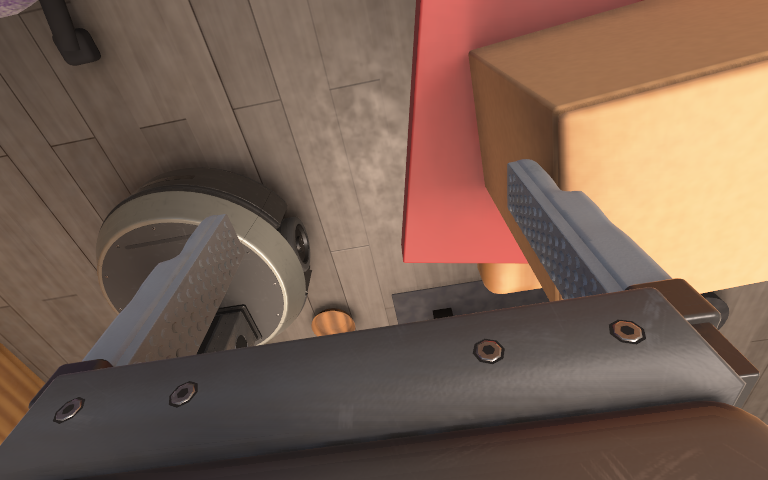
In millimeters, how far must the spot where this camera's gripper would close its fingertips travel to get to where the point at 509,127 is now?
88

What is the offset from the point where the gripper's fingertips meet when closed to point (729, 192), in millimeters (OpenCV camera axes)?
(133, -5, -14)

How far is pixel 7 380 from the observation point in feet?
4.73

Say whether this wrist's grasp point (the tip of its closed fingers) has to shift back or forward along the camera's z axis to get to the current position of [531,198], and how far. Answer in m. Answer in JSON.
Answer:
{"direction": "back", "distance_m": 0.032}

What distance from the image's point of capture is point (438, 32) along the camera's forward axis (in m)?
0.24

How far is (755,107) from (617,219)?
5.1 centimetres

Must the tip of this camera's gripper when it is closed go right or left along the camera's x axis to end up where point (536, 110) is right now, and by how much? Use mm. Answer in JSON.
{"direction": "right", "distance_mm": 64}

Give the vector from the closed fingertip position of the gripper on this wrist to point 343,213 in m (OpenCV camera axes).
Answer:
(-0.118, -0.070, 1.013)

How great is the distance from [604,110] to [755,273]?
4.33 inches

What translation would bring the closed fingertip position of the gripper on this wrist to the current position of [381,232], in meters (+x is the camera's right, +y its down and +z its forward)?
(-0.001, -0.012, 1.055)

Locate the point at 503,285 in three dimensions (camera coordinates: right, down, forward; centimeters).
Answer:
(12.5, 4.7, 39.4)

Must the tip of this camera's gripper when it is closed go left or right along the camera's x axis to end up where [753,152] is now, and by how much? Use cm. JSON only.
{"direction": "right", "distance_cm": 13.3}

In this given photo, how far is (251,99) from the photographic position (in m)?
0.97

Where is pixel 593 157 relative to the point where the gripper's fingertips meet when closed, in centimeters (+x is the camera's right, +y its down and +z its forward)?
(7.8, -1.6, -2.3)

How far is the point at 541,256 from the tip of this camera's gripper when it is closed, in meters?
0.07

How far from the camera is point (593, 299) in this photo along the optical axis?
0.06m

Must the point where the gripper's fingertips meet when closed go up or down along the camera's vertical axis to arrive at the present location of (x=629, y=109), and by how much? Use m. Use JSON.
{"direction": "up", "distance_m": 0.030}

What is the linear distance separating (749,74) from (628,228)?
0.06 metres

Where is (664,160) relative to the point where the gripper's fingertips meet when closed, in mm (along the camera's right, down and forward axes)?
(103, -15, -22)

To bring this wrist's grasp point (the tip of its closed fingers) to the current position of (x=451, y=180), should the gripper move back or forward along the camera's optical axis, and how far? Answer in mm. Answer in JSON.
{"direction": "forward", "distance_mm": 141}
